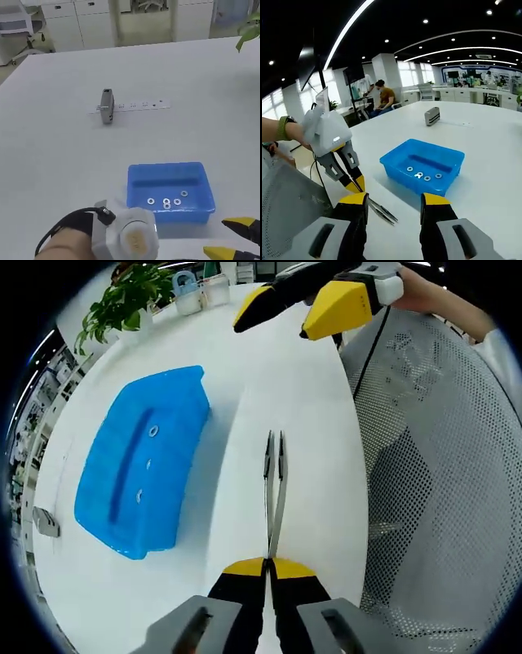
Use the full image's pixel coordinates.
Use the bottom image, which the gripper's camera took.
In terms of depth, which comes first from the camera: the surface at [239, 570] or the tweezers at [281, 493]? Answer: The surface at [239, 570] is closer to the camera.
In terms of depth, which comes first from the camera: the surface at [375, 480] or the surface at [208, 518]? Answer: The surface at [208, 518] is closer to the camera.
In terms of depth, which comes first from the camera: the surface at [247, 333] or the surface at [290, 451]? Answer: The surface at [290, 451] is closer to the camera.
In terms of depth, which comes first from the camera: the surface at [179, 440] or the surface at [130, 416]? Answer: The surface at [179, 440] is closer to the camera.
